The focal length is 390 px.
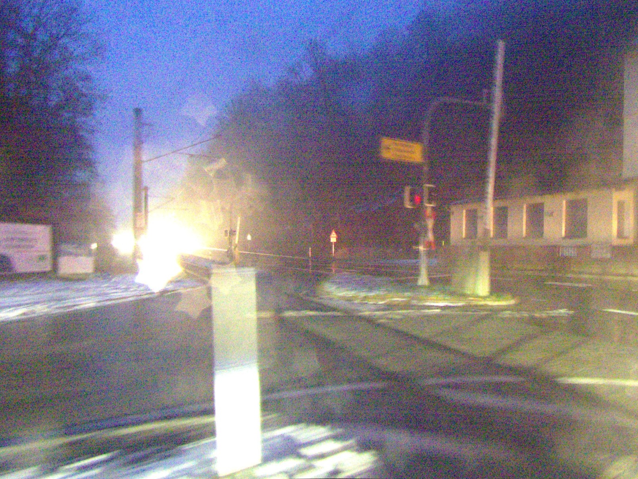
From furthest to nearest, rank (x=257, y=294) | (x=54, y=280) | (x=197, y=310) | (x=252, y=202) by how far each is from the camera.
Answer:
(x=252, y=202) > (x=54, y=280) > (x=257, y=294) > (x=197, y=310)

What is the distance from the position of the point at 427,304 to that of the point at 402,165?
472cm

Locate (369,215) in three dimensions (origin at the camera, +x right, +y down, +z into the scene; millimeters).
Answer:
(6013, -2688, 46238)

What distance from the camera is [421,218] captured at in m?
12.1

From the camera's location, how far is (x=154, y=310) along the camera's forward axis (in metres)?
8.63

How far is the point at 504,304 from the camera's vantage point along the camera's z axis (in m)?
8.69

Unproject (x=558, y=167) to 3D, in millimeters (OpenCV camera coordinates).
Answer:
(22930, -6654, 36374)

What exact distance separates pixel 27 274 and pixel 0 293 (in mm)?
4506

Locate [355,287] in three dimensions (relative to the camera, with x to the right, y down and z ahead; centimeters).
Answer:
(100, 127, 1081)

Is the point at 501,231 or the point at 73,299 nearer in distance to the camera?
the point at 73,299

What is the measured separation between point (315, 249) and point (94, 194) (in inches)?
1397

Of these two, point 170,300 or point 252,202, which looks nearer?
point 170,300

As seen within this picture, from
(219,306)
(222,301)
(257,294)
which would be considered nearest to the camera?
(219,306)

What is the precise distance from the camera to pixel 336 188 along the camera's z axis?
148 feet

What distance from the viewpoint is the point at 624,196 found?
1803 cm

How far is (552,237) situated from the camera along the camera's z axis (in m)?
19.9

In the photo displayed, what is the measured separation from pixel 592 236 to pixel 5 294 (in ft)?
73.4

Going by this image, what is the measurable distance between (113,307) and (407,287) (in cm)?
704

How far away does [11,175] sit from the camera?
19.3 m

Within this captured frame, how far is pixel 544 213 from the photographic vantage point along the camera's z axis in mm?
20327

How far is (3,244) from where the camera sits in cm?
1372

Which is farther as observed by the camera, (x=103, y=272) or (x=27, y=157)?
(x=27, y=157)

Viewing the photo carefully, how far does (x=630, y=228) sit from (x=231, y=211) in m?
25.6
